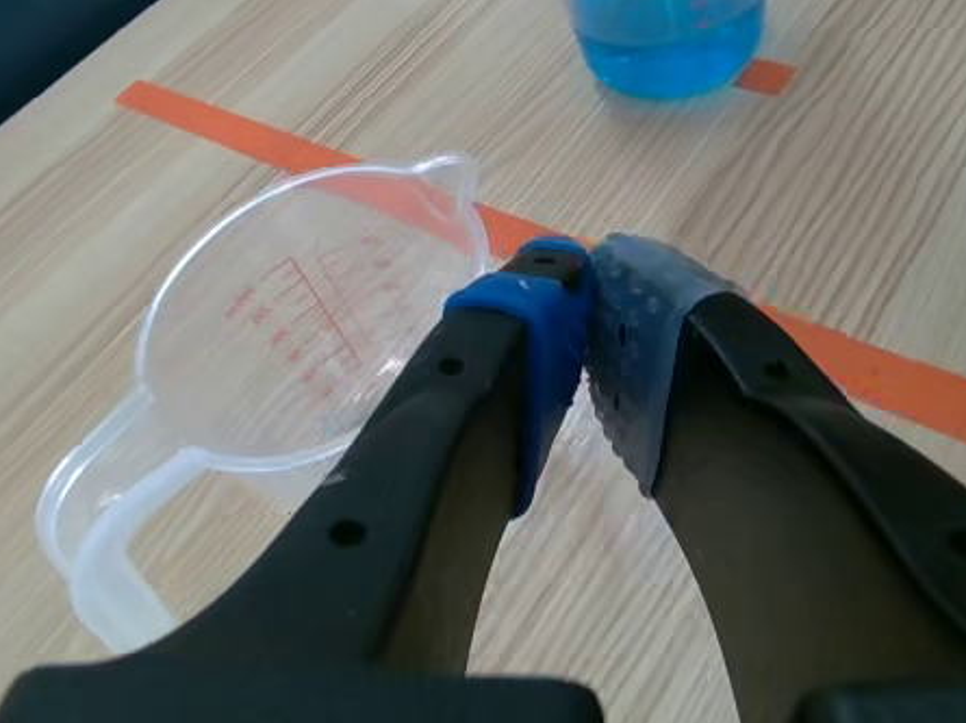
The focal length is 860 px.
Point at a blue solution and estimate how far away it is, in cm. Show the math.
Pixel: (669, 11)
Edges: (574, 16), (763, 16)
Span in pixels = 763 - 574 = 189 px
True span ≈ 7.3 cm
Distance = focal length · true span / span in pixels = 860 · 7.3 / 189 = 33.2 cm
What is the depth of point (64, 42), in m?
0.58
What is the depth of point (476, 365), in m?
0.09
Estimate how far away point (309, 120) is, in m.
0.41
